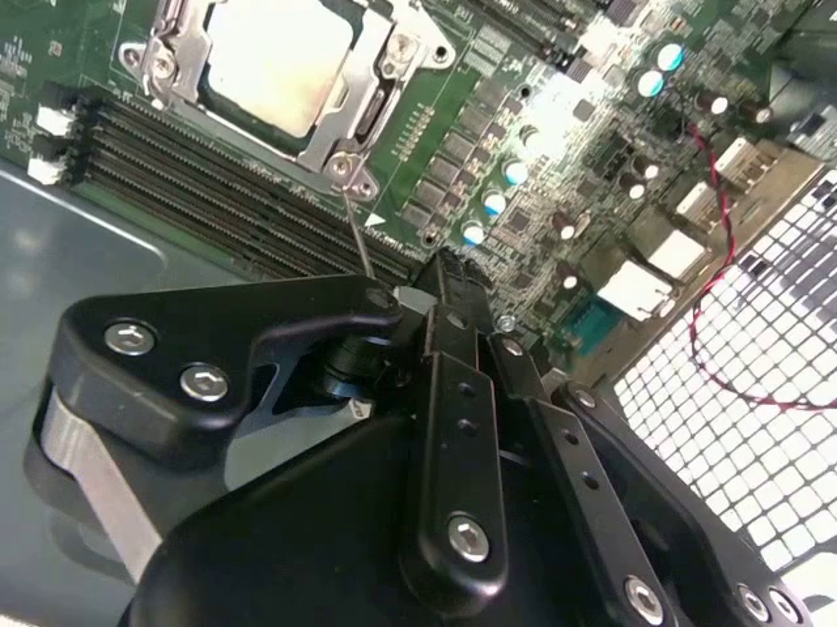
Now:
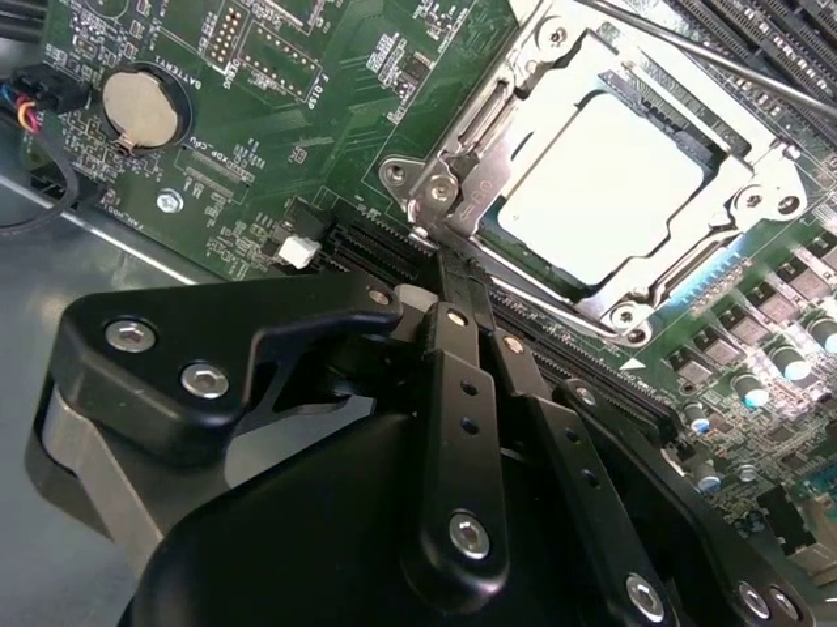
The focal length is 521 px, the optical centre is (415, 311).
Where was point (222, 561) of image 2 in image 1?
on the gripper
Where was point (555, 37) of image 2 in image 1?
out of view
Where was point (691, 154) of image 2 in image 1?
[336, 10]
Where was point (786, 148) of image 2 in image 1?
[413, 1]
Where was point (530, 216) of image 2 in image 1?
[232, 78]
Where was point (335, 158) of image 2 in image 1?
[84, 48]
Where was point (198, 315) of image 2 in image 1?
on the gripper
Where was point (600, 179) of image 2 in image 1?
[275, 40]
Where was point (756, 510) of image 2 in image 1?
hidden
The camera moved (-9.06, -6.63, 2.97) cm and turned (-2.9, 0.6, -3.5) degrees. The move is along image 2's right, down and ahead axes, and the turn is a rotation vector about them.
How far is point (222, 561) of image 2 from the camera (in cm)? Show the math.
Same point in image 1: it moves with the camera, so can't triangulate
Depth by eye ≈ 5.4 cm
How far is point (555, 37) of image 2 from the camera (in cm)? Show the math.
Same point in image 1: out of view, so can't triangulate
Depth by eye ≈ 12.1 cm
